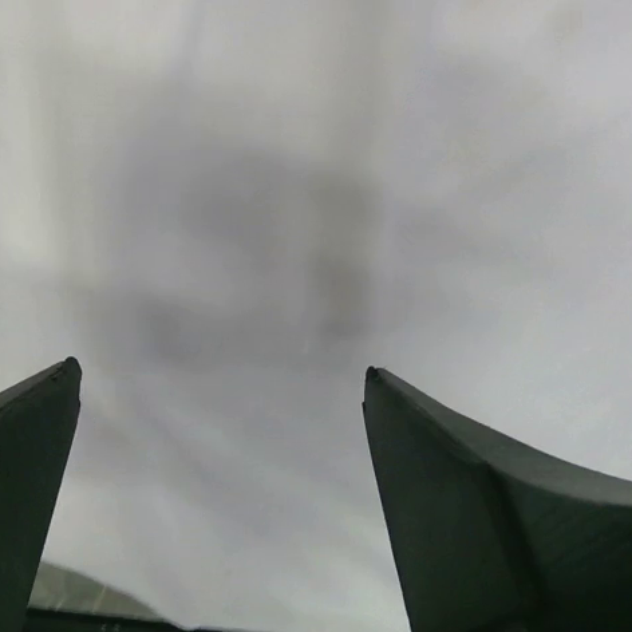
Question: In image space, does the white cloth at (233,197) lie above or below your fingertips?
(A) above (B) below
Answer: (A)

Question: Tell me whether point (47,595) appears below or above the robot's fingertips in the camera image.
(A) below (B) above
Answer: (A)

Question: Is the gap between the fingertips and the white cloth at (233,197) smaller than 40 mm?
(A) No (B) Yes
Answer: (A)

